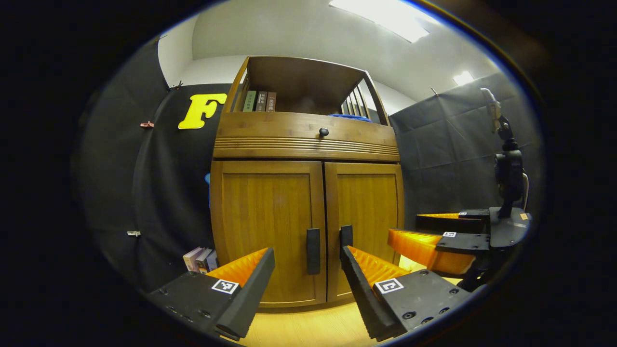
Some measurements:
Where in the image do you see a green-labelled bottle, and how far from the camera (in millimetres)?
Not in view
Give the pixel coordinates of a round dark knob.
(324, 131)
